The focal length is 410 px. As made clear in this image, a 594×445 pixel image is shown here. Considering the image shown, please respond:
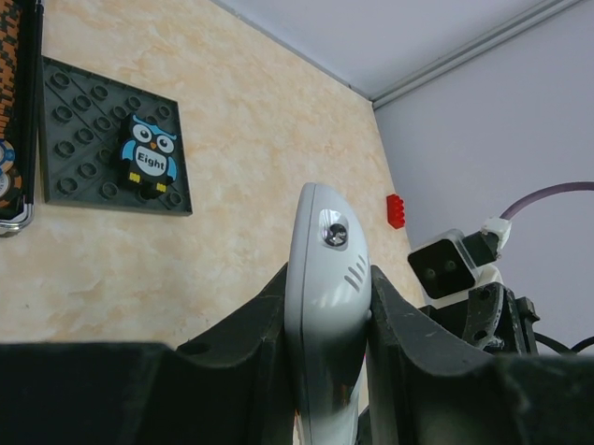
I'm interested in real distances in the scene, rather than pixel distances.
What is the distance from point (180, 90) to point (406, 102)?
61.7 cm

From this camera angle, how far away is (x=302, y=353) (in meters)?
0.09

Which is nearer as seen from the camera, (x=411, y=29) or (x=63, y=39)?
(x=63, y=39)

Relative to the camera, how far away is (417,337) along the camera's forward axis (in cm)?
8.3

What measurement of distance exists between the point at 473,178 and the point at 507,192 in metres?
0.07

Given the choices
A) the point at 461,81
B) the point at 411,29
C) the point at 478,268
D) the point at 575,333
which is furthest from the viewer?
the point at 461,81

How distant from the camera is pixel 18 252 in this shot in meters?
0.30

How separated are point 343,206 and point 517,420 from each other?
77 millimetres

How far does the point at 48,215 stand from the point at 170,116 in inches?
6.56

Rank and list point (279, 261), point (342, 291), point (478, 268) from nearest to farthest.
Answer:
point (342, 291)
point (478, 268)
point (279, 261)

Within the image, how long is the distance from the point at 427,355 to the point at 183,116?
44.6 cm

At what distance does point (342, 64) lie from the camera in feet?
2.73

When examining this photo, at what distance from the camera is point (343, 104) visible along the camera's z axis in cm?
80.3

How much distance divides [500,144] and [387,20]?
1.092 ft

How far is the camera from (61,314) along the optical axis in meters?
0.31

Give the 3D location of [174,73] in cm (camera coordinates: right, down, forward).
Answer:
(-14.0, -17.1, 47.6)

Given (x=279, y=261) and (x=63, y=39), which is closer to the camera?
(x=63, y=39)

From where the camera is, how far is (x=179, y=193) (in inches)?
16.14

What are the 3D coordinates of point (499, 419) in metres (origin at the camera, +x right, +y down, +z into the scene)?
(0.018, 0.018, 0.035)

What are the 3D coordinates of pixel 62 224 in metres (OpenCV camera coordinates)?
(-0.183, 0.002, 0.331)

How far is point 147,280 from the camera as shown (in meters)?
0.37

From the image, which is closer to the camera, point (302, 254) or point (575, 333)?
point (302, 254)

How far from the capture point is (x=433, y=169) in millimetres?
877
